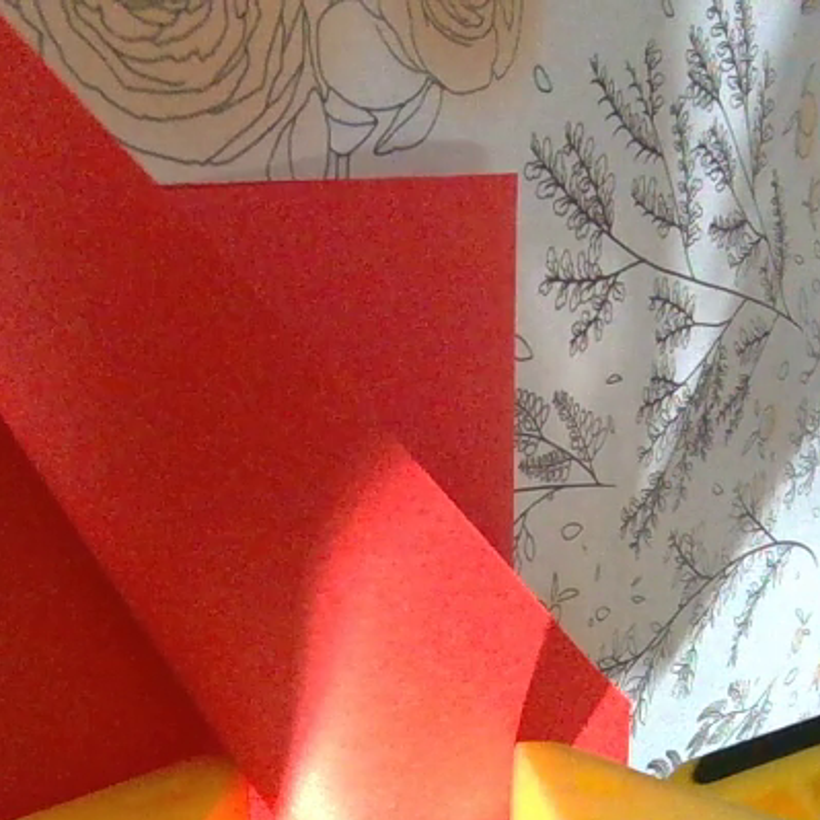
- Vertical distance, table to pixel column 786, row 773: 3.4 centimeters
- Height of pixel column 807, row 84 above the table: 0.0 centimeters
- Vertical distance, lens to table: 7.1 centimeters
